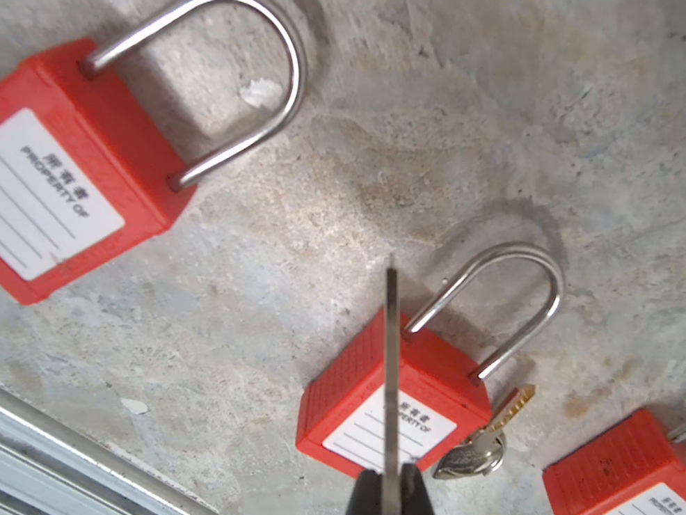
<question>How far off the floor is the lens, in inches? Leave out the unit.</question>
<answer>4.3</answer>
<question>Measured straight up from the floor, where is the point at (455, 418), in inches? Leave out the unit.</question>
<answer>0.8</answer>
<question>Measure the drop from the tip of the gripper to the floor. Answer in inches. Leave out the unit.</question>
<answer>2.1</answer>
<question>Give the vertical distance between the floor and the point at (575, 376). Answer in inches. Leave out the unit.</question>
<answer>0.0</answer>
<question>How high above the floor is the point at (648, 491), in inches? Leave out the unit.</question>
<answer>0.8</answer>
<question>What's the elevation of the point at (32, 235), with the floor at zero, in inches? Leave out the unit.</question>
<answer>0.7</answer>
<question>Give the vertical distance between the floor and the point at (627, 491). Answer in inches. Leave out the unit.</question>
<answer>0.8</answer>
